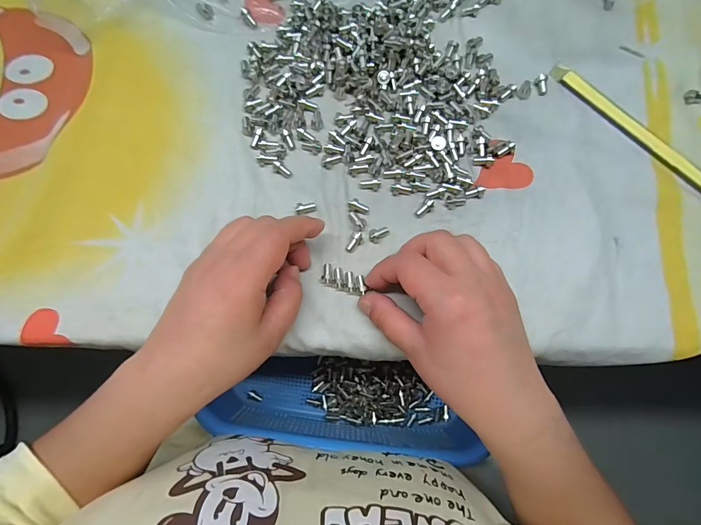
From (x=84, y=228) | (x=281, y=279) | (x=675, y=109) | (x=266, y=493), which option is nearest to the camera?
(x=266, y=493)

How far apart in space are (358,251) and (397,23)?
194 mm

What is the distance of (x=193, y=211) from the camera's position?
28.4 centimetres

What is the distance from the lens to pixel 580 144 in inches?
11.77

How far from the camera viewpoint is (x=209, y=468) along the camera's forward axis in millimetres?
227

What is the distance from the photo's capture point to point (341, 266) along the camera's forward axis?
0.912 ft

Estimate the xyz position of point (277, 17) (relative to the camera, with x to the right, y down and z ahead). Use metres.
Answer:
(-0.062, -0.209, 0.321)

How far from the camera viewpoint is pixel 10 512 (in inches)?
8.51

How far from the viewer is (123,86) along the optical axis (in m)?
0.303

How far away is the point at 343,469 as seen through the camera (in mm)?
245

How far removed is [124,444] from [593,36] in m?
0.462

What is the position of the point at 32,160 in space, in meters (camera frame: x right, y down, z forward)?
(-0.253, -0.081, 0.300)

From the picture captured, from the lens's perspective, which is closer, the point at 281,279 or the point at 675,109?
the point at 281,279

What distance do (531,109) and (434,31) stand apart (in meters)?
0.104

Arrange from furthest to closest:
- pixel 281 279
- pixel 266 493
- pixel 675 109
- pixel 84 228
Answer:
pixel 675 109, pixel 84 228, pixel 281 279, pixel 266 493

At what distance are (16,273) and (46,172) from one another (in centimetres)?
8.0

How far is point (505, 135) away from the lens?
30.2 centimetres

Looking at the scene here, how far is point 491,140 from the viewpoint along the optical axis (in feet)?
0.974

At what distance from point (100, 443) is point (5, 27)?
34.9cm

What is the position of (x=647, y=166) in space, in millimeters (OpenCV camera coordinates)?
(232, -75, 296)

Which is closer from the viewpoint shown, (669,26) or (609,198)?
(609,198)

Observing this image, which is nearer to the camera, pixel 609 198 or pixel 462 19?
pixel 609 198

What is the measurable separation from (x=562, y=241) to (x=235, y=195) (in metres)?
0.248
